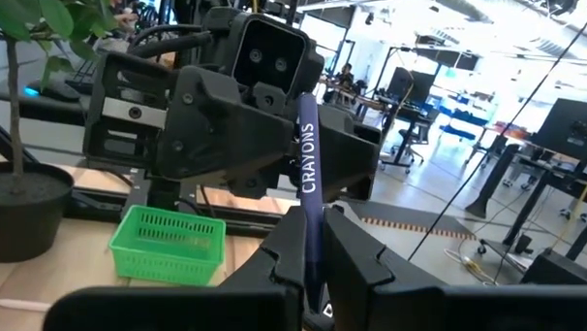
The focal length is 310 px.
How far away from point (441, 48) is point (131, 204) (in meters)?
5.245

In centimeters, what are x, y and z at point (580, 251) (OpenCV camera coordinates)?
(234.4, 70.4, 260.2)

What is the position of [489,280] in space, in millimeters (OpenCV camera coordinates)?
(1558, 908, 2513)

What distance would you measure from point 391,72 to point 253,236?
15.940ft

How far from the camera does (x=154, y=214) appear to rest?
50.6 cm

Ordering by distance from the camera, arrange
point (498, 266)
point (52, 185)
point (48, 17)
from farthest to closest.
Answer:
point (498, 266) → point (52, 185) → point (48, 17)

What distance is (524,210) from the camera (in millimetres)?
2943

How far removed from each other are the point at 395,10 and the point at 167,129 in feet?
18.111

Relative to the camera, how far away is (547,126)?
2847 mm

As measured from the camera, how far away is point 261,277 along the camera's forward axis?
6.1 centimetres

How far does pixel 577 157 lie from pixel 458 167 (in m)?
2.220

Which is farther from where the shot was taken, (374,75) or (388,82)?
(374,75)

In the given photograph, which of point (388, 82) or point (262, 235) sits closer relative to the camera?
point (262, 235)

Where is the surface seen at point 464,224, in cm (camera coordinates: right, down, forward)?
(189.6, 65.6, 351.4)

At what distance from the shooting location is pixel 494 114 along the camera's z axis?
182.11 inches

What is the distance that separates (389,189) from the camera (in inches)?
154.03

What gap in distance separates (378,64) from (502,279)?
3567mm

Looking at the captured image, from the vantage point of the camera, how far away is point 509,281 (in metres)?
2.580

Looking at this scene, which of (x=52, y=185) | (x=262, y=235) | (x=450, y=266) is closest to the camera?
(x=52, y=185)

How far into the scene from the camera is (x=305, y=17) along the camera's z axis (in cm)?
495.2

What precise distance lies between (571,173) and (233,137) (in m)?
3.267

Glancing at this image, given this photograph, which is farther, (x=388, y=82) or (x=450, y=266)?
(x=388, y=82)

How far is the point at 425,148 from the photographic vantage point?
17.094 ft
